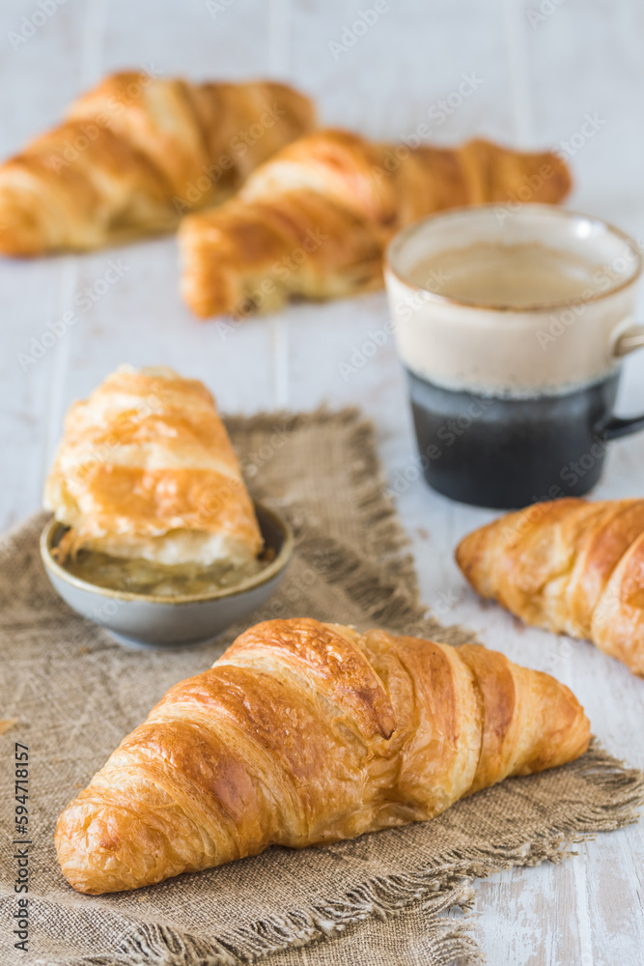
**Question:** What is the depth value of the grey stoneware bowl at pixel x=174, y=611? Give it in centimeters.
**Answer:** 54.7 cm

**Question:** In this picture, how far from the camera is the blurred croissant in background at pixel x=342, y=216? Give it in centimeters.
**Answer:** 79.3 cm

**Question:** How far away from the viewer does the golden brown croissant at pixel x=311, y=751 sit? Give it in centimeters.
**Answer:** 49.4 cm

